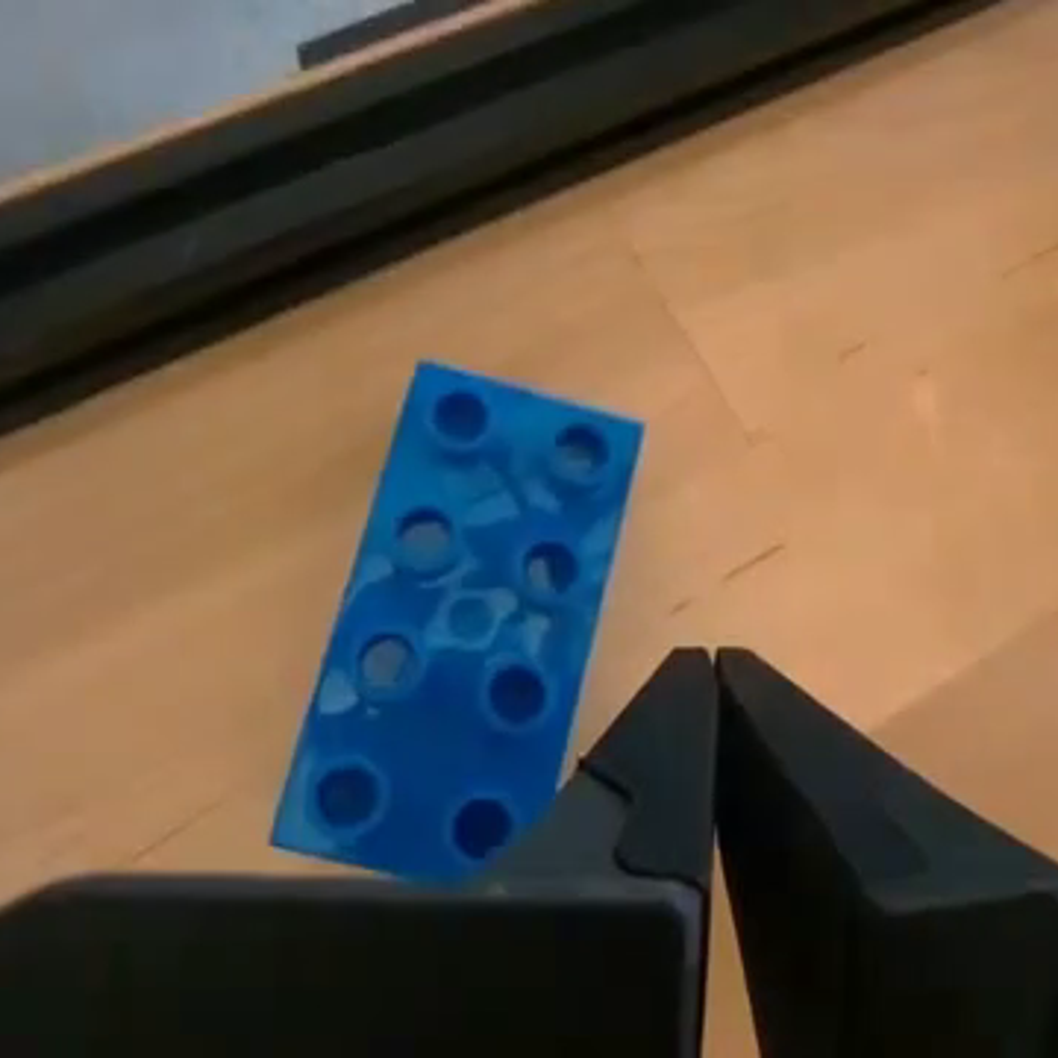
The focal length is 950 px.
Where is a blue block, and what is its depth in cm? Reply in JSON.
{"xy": [442, 703], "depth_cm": 11.4}
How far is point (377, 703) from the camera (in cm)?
11.5
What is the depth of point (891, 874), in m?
0.060
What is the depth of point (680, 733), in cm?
8.3
